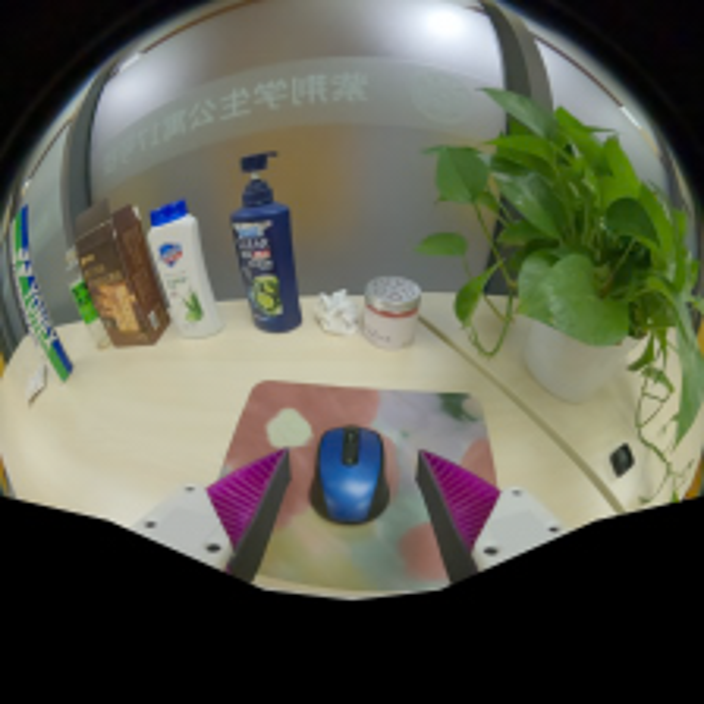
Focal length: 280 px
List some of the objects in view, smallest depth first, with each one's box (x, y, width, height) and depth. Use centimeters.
1. colorful mouse pad: [223, 380, 274, 211], 17.0 cm
2. blue computer mouse: [311, 427, 79, 98], 18.4 cm
3. white bottle: [148, 201, 75, 138], 26.8 cm
4. dark blue pump bottle: [233, 151, 69, 182], 27.8 cm
5. round tin can: [361, 277, 60, 72], 31.2 cm
6. crumpled white tissue: [314, 289, 44, 47], 36.7 cm

